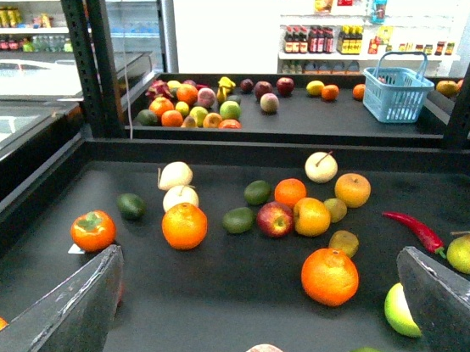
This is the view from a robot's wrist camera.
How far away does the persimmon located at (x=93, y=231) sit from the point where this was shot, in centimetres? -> 70.2 cm
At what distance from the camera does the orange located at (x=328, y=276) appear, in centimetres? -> 58.3 cm
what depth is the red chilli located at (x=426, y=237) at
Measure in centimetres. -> 74.1 cm
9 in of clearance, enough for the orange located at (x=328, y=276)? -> yep
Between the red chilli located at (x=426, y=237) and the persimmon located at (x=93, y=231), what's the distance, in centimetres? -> 71.9 cm
